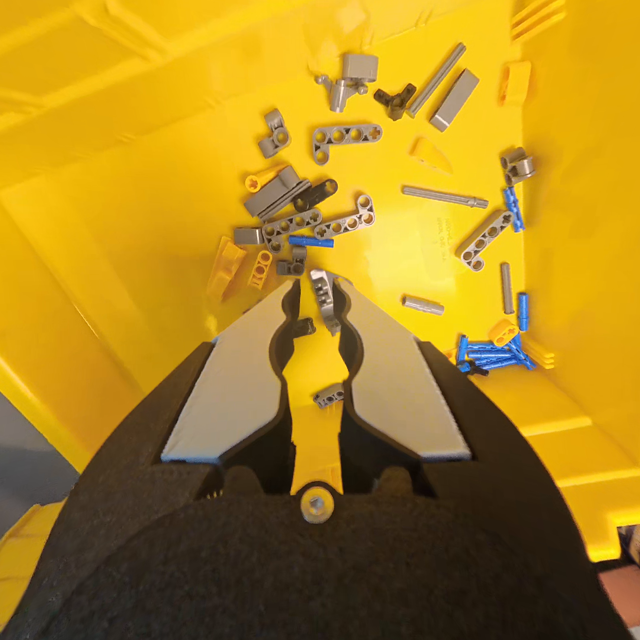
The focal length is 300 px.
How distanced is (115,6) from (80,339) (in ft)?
0.569

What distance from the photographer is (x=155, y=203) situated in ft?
0.505

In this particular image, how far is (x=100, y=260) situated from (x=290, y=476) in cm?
16.4

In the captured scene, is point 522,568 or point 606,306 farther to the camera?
point 606,306

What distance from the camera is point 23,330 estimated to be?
0.156 metres

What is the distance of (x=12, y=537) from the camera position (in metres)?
0.213

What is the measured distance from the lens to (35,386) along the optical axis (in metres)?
0.157

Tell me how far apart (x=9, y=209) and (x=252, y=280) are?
0.132 meters

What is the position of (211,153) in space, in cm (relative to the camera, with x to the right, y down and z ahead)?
(-5.3, -8.1, 14.2)

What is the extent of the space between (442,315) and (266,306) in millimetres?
115

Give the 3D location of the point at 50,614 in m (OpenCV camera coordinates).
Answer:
(-0.039, 0.042, 0.044)

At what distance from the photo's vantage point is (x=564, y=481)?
0.134 meters

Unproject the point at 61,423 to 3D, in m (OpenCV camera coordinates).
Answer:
(-0.141, 0.056, 0.165)

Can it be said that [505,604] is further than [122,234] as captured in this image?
No

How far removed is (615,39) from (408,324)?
133 millimetres

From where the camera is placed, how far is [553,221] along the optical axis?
13.5 cm

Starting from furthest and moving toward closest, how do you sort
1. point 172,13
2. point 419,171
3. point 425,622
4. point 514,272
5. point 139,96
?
point 514,272 → point 419,171 → point 139,96 → point 172,13 → point 425,622

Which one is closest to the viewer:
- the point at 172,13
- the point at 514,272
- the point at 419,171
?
the point at 172,13

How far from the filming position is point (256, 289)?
0.173 metres

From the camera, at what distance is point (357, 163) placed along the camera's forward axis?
0.142 meters

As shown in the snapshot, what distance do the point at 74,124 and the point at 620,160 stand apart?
19.4cm

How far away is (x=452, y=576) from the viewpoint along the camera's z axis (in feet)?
0.147

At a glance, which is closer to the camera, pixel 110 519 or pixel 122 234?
pixel 110 519
